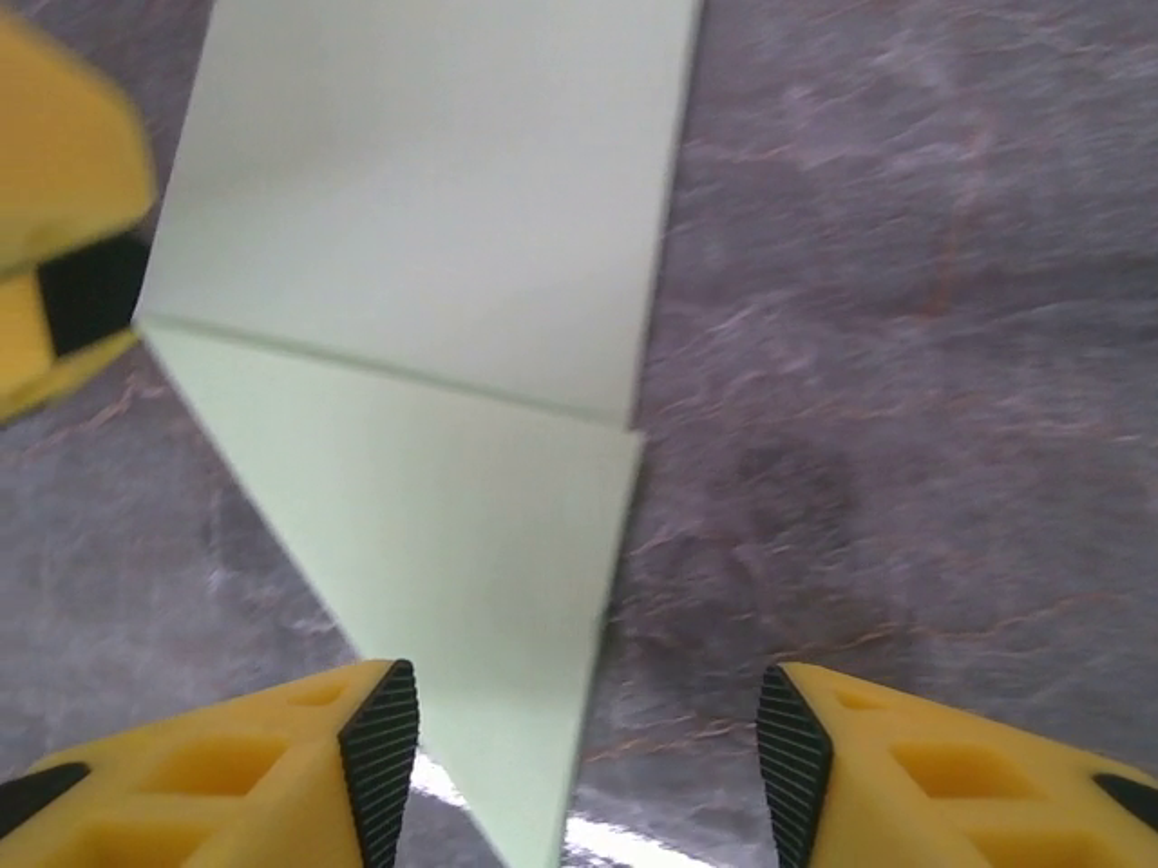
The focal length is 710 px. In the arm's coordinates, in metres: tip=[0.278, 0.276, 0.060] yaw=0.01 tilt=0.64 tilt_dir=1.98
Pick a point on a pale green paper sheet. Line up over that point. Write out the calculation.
Pale green paper sheet: at (420, 185)
Spot straight below the gripper: (652, 639)
Offset right in the image ≈ -0.051 m
Offset up in the image ≈ 0.099 m
Image right, in the arm's axes = (cos(yaw), sin(yaw)) = (cos(0.01), sin(0.01)) = (1.000, 0.010)
Image up, in the arm's axes = (-sin(yaw), cos(yaw)) = (-0.010, 1.000)
Move = offset right * image right + offset up * image up = -0.051 * (1.000, 0.010) + 0.099 * (-0.010, 1.000) = (-0.052, 0.098) m
New position = tip + move = (0.278, 0.276) + (-0.052, 0.098) = (0.226, 0.374) m
Length of the move = sqrt((-0.052)^2 + 0.098^2) = 0.111 m
Lined up to begin with (within 0.02 m)? 0.111 >= 0.02, so no
